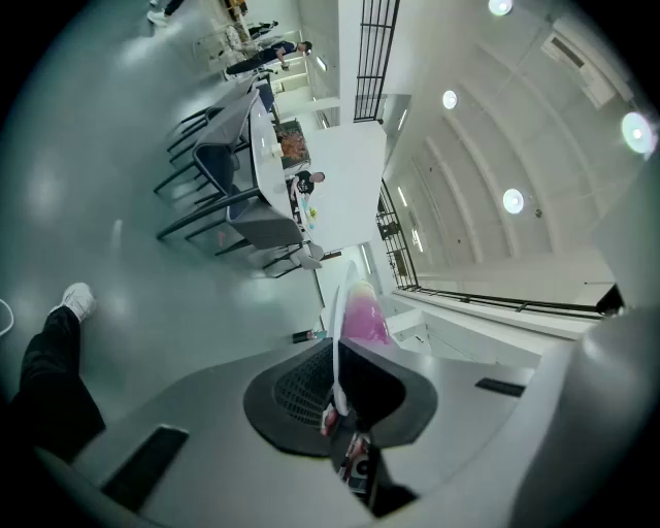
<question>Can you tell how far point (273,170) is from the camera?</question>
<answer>100.5 cm</answer>
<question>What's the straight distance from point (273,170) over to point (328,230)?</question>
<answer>297.2 cm</answer>
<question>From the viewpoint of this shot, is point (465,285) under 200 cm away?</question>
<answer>no</answer>
